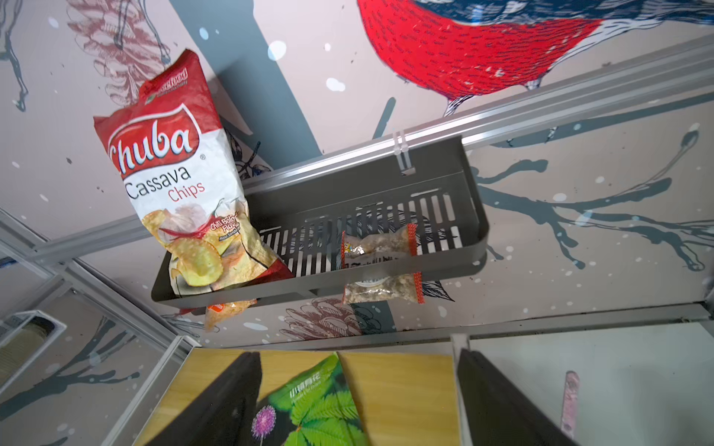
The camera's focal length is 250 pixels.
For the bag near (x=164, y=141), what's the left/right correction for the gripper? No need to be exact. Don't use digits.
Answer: left twenty-one centimetres
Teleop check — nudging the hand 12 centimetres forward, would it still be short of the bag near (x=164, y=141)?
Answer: yes
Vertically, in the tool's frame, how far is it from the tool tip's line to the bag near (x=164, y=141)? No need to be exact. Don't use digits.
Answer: up four centimetres
